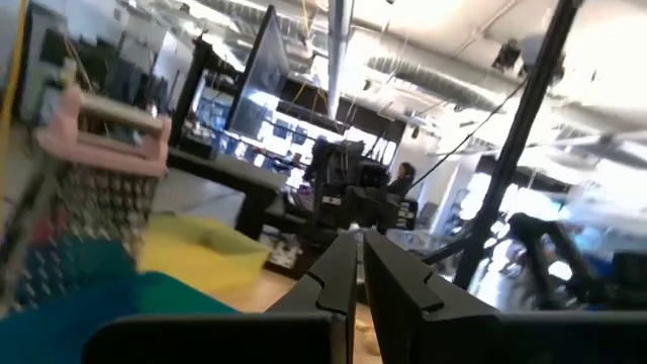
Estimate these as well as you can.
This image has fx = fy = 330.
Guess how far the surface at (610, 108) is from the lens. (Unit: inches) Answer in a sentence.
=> Measured from the camera, the surface at (610, 108) is 138.3 in away.
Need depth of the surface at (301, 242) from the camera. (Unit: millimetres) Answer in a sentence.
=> The distance from the camera to the surface at (301, 242) is 796 mm.
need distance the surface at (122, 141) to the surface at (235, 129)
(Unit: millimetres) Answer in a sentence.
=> The distance separating the surface at (122, 141) and the surface at (235, 129) is roughly 711 mm.
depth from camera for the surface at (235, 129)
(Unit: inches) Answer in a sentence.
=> The camera sees the surface at (235, 129) at a depth of 42.3 in.
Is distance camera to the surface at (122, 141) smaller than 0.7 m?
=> Yes.
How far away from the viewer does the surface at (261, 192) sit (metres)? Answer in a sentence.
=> The distance between the lens and the surface at (261, 192) is 1.116 m.
